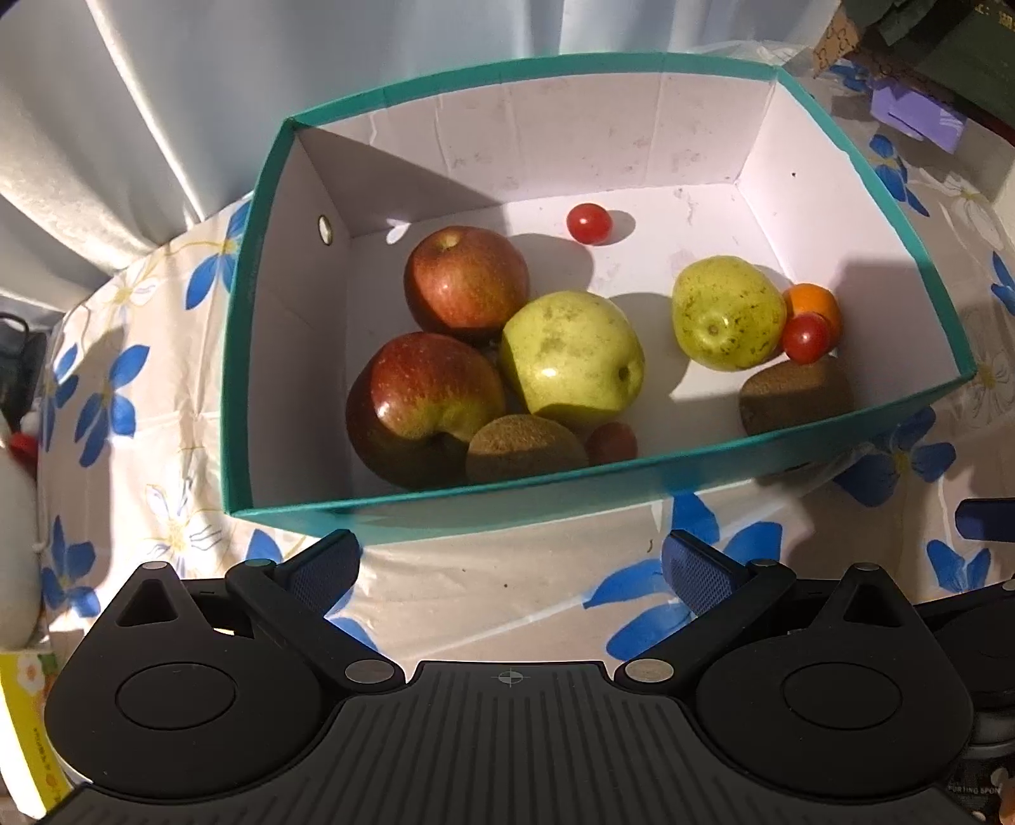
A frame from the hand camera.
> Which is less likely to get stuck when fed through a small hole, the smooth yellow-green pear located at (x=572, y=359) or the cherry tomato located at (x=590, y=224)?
The cherry tomato
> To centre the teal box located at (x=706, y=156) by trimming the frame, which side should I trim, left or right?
Left
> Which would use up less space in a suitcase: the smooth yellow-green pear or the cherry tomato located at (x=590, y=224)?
The cherry tomato
